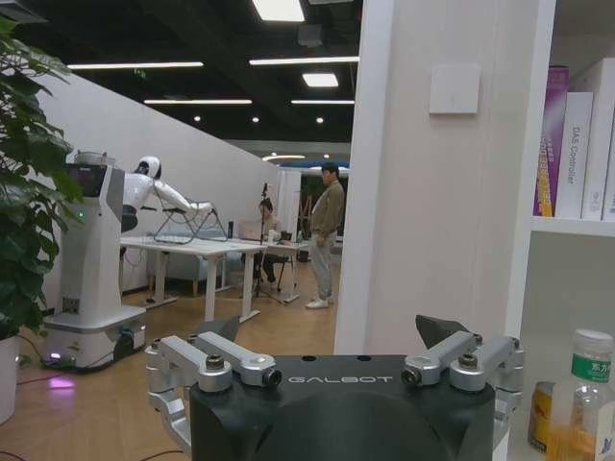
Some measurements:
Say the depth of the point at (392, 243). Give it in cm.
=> Depth: 75.0 centimetres.
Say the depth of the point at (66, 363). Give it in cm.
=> Depth: 219.8 centimetres.
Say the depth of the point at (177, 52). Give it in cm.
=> Depth: 611.2 centimetres.
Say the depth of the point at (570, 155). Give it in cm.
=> Depth: 50.1 centimetres.
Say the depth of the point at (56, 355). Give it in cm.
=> Depth: 222.4 centimetres.
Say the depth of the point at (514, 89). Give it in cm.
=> Depth: 55.3 centimetres.
